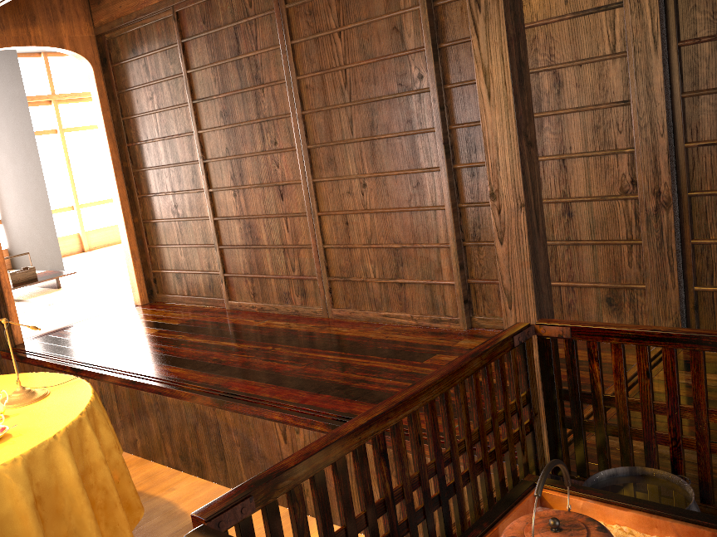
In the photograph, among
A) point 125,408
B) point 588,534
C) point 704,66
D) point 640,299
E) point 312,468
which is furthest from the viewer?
point 125,408

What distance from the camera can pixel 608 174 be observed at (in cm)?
313

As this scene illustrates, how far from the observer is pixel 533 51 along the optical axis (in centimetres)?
322

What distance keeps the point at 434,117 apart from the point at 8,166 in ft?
21.5

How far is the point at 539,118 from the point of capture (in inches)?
129

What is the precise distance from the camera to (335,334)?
3.99 meters

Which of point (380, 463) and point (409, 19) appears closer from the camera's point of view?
point (380, 463)

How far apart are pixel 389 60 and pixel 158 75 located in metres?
2.02

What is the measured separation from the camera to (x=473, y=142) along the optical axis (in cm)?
351

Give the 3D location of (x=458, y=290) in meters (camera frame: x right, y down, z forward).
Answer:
(0.50, 0.11, 3.70)

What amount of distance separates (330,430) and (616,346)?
1.27 metres

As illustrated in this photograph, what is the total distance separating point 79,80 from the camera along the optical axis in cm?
1410

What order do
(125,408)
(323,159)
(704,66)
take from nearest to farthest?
(704,66)
(125,408)
(323,159)

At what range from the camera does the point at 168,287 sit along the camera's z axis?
18.1 feet

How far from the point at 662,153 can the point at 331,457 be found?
2103mm

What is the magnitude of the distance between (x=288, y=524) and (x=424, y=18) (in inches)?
91.9

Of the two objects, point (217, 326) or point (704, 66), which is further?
point (217, 326)

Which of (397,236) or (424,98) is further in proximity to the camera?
(397,236)

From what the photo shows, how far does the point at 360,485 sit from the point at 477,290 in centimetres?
231

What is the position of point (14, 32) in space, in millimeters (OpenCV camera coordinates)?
(-2277, -1562, 4797)

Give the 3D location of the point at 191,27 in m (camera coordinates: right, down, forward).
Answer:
(-1.05, -1.51, 4.57)

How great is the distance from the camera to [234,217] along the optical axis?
4707 millimetres

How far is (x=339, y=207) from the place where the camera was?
13.5 ft
